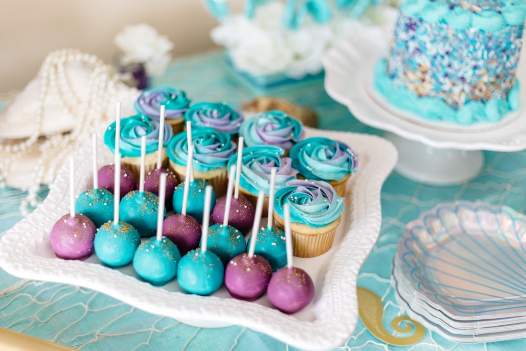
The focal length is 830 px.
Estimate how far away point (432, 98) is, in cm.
97.1
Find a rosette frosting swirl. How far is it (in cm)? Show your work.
Pixel: (263, 168)
Endpoints: (228, 167), (297, 171)
Apparent size = √((297 − 228)² + (171 − 167)²) = 69 px
Actual size ≈ 6.9 cm
Distance from the camera = focal length × actual size ÷ apparent size = 830 × 6.9 ÷ 69 = 83.0 cm
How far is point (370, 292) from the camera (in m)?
0.887
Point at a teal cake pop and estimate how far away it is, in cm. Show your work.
Pixel: (117, 233)
Endpoints: (115, 266), (118, 152)
Apparent size = √((118 − 115)² + (266 − 152)²) = 114 px
Actual size ≈ 10.4 cm
Distance from the camera = focal length × actual size ÷ apparent size = 830 × 10.4 ÷ 114 = 75.7 cm
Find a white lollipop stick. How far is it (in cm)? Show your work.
Pixel: (117, 189)
Endpoints: (115, 223), (118, 152)
Apparent size = √((118 − 115)² + (223 − 152)²) = 71 px
Actual size ≈ 6.5 cm
Distance from the camera = focal length × actual size ÷ apparent size = 830 × 6.5 ÷ 71 = 76.0 cm
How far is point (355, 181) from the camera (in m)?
0.888
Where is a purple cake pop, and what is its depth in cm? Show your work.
Pixel: (249, 268)
Endpoints: (242, 299), (262, 192)
Apparent size = √((262 − 242)² + (299 − 192)²) = 109 px
Actual size ≈ 9.7 cm
Distance from the camera = focal length × actual size ÷ apparent size = 830 × 9.7 ÷ 109 = 73.9 cm
